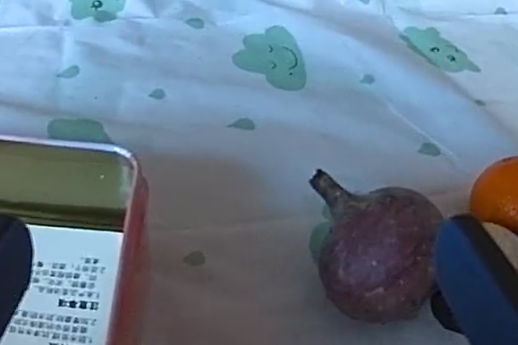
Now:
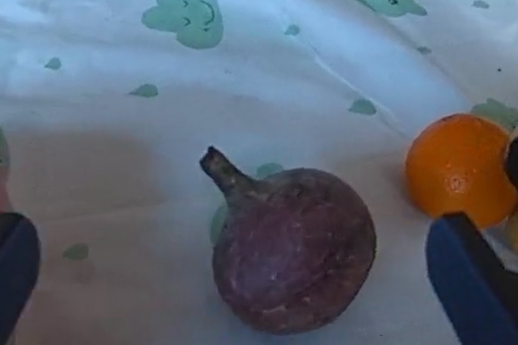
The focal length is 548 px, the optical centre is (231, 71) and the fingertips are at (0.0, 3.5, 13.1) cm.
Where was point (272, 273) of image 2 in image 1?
[373, 260]
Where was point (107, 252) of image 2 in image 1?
[222, 260]
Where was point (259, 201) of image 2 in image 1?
[359, 208]
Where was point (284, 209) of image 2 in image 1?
[381, 212]
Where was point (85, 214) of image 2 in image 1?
[200, 227]
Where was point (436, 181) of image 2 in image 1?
[497, 209]
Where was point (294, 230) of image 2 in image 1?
[390, 227]
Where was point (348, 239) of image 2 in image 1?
[430, 234]
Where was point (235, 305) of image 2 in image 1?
[339, 294]
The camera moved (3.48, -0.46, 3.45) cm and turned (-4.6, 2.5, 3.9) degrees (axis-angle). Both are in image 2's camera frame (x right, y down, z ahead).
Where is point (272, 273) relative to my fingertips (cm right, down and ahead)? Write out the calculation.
In image 1: (373, 260)
Lens distortion: too large to triangulate
Depth: about 13.5 cm
Right of the camera: about 1.1 cm
Down from the camera: about 5.2 cm
From the fingertips = (right, down, depth) - fingertips = (1.1, 5.2, 13.5) - (0.0, 3.5, 13.1) = (1.1, 1.7, 0.4) cm
Would the fingertips close on that exact spot? maybe
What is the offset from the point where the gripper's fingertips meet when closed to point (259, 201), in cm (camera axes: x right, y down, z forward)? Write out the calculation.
In image 1: (359, 208)
Lens distortion: too large to triangulate
Depth: about 14.8 cm
Right of the camera = (x - centre x) * depth / focal length = (259 - 231) * 14.8 / 548 = 0.8 cm
Down from the camera = (y - centre y) * depth / focal length = (201 - 71) * 14.8 / 548 = 3.5 cm
From the fingertips = (right, down, depth) - fingertips = (0.8, 3.5, 14.8) - (0.0, 3.5, 13.1) = (0.8, 0.0, 1.7) cm
Would the fingertips close on that exact spot? no
